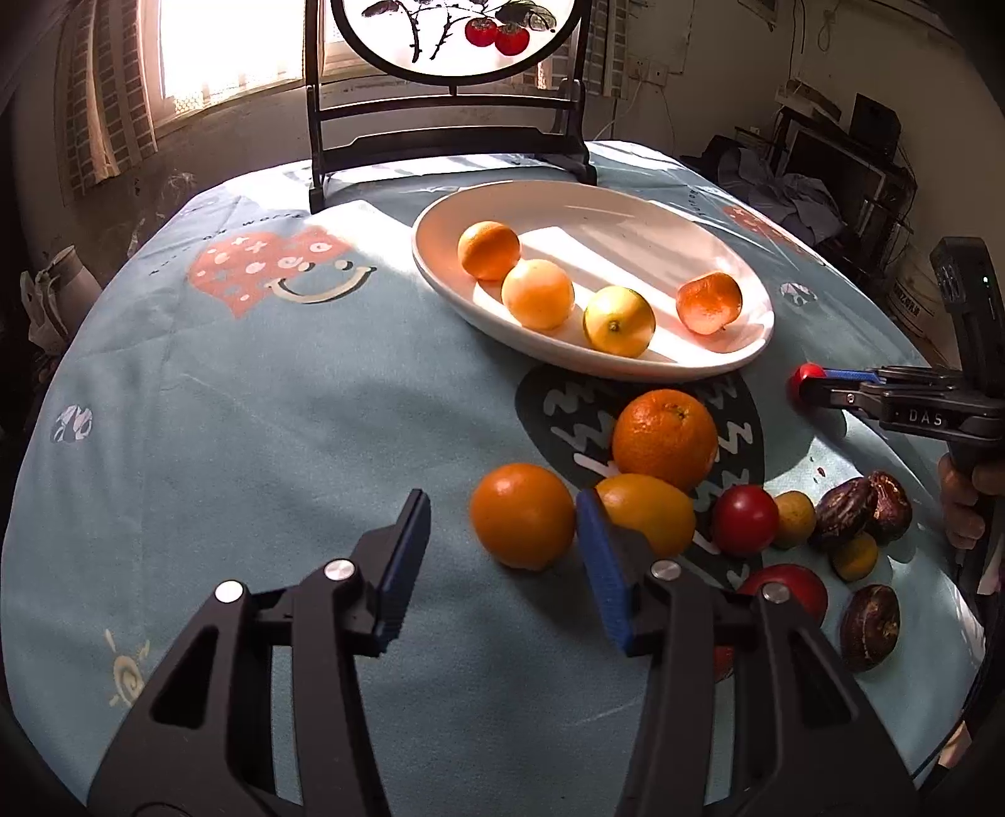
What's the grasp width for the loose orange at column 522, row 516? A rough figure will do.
roughly 3 centimeters
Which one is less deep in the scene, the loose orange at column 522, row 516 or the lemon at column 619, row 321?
the loose orange
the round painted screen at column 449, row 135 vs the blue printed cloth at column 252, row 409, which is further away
the round painted screen
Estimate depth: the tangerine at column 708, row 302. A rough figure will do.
roughly 20 centimeters
